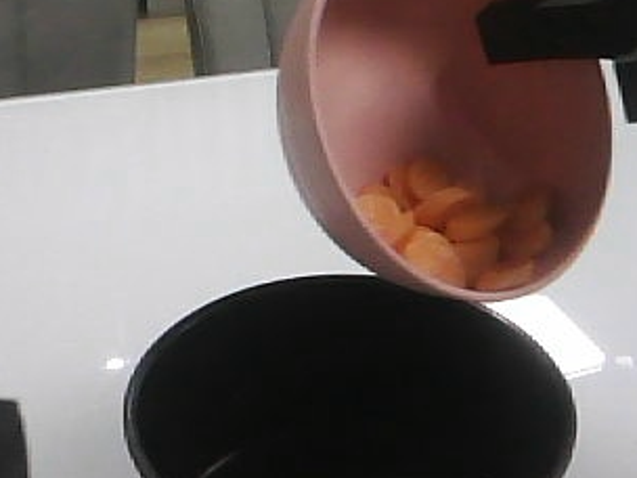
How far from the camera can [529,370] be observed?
1.324 ft

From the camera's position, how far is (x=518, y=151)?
38.1 centimetres

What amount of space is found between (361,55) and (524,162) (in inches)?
2.88

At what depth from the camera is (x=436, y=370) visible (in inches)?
17.49

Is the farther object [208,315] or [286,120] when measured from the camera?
[208,315]

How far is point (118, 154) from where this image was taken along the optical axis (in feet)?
2.45

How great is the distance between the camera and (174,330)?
416mm

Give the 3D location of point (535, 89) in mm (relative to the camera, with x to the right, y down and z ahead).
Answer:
(80, -55, 374)

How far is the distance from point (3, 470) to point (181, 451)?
345mm

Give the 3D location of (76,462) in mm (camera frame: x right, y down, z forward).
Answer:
(-109, 101, 470)

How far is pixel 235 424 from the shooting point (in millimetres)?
461

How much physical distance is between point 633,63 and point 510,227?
7.6 cm

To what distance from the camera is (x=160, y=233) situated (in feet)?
2.14

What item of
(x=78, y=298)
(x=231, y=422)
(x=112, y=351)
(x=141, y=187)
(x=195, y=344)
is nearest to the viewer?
(x=195, y=344)

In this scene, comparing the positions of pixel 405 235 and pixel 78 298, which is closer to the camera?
pixel 405 235

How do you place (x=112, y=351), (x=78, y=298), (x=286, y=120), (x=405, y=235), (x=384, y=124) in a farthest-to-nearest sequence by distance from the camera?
(x=78, y=298), (x=112, y=351), (x=384, y=124), (x=405, y=235), (x=286, y=120)

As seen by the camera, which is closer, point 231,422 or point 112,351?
point 231,422

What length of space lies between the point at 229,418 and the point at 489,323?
124 mm

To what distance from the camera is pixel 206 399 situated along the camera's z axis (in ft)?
1.45

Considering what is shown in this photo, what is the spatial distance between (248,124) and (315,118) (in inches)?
19.91

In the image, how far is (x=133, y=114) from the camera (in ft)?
2.65

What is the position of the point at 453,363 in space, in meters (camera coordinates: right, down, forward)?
(0.058, 0.053, 0.438)

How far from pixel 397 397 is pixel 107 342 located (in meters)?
0.17
